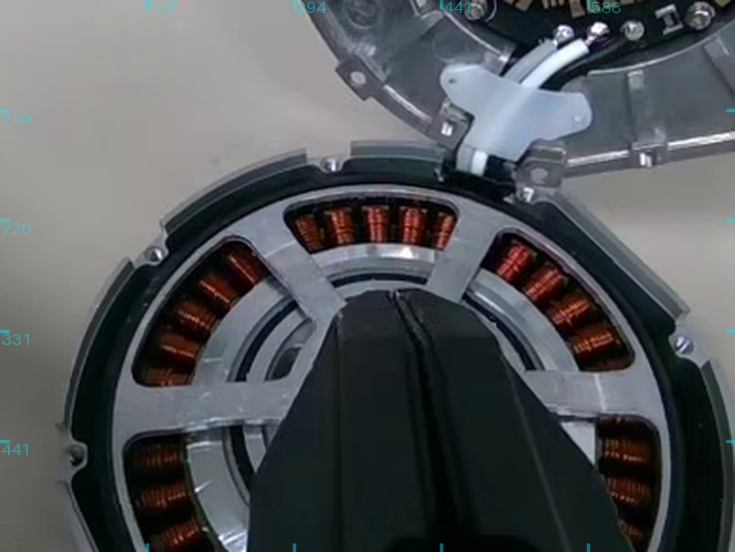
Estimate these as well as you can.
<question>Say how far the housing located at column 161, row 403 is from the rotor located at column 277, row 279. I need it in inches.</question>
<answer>Approx. 1.1 inches.</answer>
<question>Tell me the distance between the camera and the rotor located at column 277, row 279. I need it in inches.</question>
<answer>Approx. 4.8 inches.</answer>
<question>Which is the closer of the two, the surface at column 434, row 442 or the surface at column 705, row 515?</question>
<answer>The surface at column 434, row 442.</answer>
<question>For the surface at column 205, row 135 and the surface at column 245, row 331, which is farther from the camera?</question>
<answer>The surface at column 205, row 135.</answer>
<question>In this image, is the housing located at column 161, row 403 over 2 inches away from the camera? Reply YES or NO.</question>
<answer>YES.</answer>
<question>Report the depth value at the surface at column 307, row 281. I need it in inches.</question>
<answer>Approx. 4.8 inches.</answer>
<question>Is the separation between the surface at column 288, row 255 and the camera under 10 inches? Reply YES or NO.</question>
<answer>YES.</answer>
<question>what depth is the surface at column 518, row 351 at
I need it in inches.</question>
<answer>Approx. 4.8 inches.</answer>
